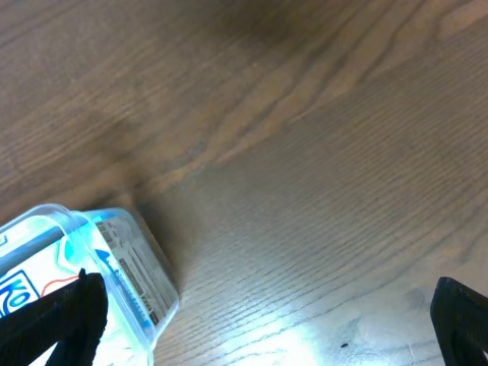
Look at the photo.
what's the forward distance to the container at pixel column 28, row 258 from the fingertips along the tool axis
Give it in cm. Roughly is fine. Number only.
15
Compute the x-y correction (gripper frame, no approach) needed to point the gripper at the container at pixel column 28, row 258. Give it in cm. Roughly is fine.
left: 21 and down: 11
